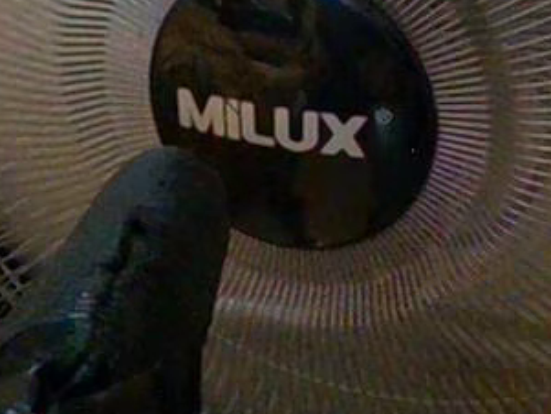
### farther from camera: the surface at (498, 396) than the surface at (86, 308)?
yes

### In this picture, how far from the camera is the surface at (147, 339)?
71 millimeters

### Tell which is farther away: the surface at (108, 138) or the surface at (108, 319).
the surface at (108, 138)

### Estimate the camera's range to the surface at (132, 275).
71 millimeters

